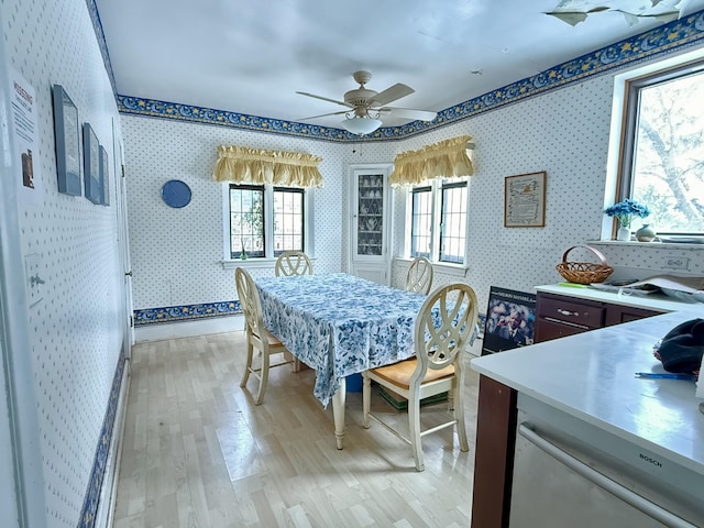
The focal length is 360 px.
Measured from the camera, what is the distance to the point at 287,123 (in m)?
4.68

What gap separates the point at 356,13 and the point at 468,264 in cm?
262

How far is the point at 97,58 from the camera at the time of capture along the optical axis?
212 centimetres

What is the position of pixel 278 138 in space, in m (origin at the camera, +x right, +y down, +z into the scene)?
(-0.95, -1.63, 4.64)

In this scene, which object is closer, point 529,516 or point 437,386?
point 529,516

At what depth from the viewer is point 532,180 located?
10.5 ft

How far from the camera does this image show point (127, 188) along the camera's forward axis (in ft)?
12.6

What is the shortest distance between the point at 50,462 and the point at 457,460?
6.35ft

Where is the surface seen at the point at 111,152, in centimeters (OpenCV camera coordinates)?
(-177, -82, 264)

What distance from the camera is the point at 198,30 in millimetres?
2477

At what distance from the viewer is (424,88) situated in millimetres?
3516

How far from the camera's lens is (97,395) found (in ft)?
5.21

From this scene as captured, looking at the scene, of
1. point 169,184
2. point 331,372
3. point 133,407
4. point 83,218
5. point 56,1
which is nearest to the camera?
point 56,1

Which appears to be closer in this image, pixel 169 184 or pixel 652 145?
pixel 652 145

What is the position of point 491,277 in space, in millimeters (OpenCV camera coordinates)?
(1423, 141, 3660)

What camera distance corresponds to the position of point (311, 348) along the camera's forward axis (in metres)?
2.18

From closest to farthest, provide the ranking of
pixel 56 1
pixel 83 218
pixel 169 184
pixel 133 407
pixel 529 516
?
pixel 529 516
pixel 56 1
pixel 83 218
pixel 133 407
pixel 169 184

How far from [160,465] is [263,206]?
3272mm

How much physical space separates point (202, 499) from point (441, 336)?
4.87 feet

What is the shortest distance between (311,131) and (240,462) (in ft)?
13.2

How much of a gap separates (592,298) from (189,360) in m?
3.46

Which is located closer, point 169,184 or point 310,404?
point 310,404

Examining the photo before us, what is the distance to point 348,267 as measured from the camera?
516 cm
